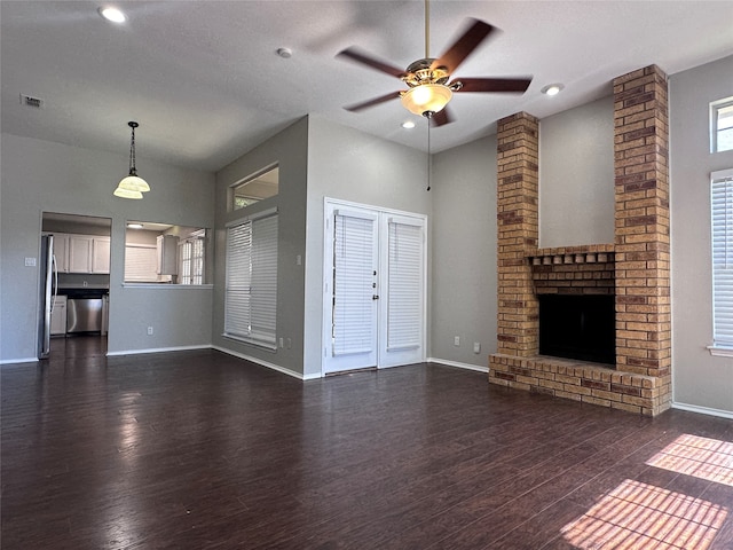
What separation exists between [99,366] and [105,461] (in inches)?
140

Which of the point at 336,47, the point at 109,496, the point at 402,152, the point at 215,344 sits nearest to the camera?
the point at 109,496

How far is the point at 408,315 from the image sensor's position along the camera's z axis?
5734mm

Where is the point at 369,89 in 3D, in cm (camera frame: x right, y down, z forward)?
(3, -191, 412)

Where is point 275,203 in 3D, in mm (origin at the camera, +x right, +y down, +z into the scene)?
(-1238, -973, 5445)

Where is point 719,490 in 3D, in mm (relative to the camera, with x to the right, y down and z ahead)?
(1901, 1161, 2154)

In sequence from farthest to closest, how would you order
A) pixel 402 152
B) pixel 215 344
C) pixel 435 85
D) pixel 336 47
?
1. pixel 215 344
2. pixel 402 152
3. pixel 336 47
4. pixel 435 85

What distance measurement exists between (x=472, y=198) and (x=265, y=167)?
2.95m

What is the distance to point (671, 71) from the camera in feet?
12.3

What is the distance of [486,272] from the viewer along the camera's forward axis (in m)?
5.31

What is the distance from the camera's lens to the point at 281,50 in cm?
343

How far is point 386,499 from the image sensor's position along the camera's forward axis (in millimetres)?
2021

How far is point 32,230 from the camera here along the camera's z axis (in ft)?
18.6

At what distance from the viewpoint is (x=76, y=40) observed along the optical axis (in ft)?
10.9

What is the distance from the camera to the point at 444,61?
2656mm

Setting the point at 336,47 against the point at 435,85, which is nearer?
the point at 435,85

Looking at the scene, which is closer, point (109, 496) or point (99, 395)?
point (109, 496)

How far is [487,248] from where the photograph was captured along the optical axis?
5.30 m

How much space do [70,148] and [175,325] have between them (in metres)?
3.10

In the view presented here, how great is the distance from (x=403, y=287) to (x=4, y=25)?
4710mm

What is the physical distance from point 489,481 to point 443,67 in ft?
8.20

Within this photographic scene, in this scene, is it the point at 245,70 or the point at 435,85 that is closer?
the point at 435,85

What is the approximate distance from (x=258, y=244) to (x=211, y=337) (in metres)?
2.38
